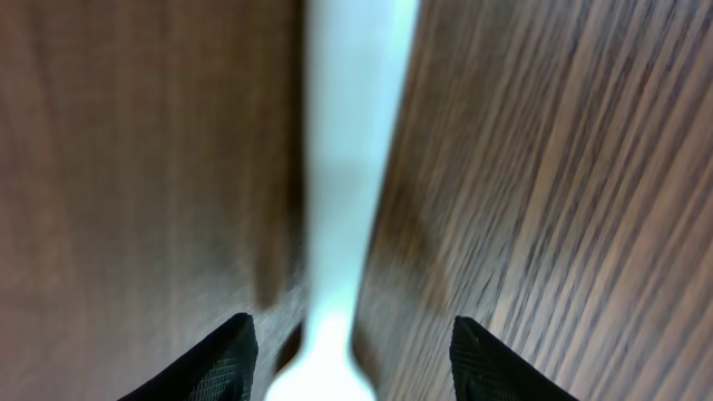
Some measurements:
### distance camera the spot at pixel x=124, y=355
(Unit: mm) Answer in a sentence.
The range from the camera to the spot at pixel x=124, y=355 is 114 millimeters.

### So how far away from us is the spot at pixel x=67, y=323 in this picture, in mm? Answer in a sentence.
In camera coordinates, the spot at pixel x=67, y=323 has a depth of 112 millimeters.

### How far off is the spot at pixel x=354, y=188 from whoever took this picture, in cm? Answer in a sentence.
Seen from the camera, the spot at pixel x=354, y=188 lies at a depth of 9.1 centimeters.

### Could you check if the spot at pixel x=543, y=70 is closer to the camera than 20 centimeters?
yes

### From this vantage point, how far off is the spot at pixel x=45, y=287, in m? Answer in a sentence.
The spot at pixel x=45, y=287 appears at a camera distance of 0.108 meters.

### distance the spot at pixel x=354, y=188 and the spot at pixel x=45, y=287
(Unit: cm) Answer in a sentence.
Going straight from the spot at pixel x=354, y=188 to the spot at pixel x=45, y=287 covers 9.9 centimeters.

